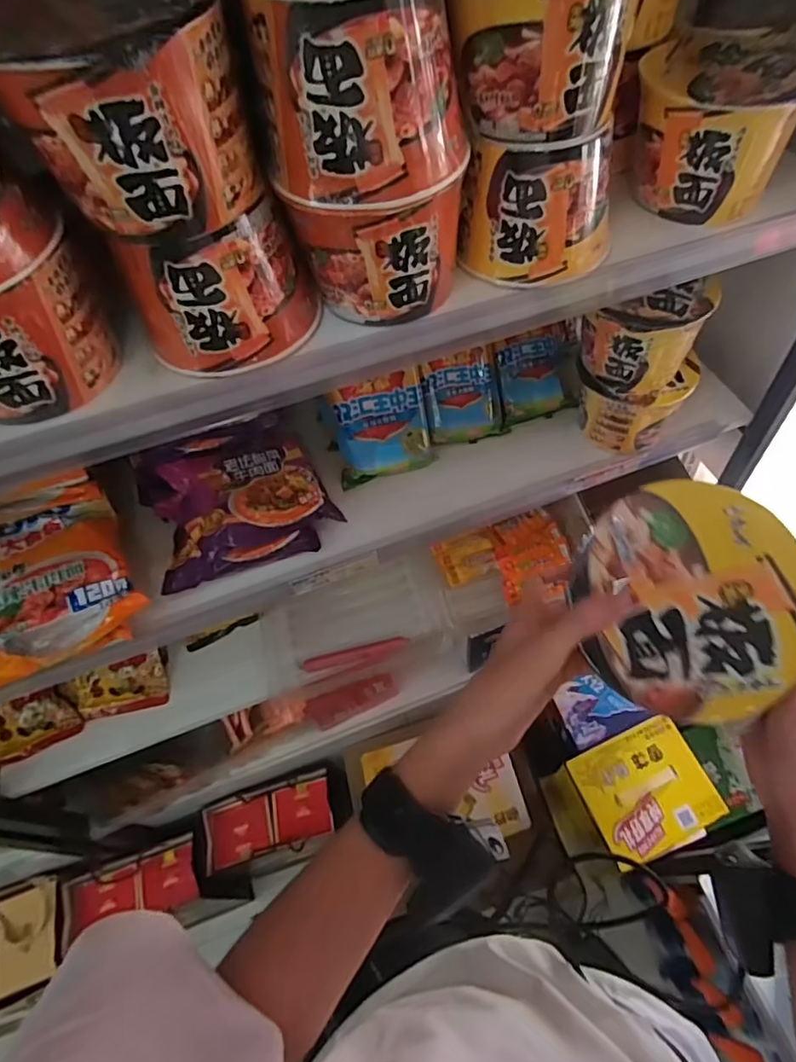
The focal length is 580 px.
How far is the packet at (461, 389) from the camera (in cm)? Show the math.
Edges: (455, 352), (470, 443)
Physical size: about 12.4 cm
Size in pixels = sqrt((470 - 455)^2 + (443 - 352)^2) = 92 px
Depth = focal length * physical size / size in pixels = 580 * 12.4 / 92 = 78.2 cm
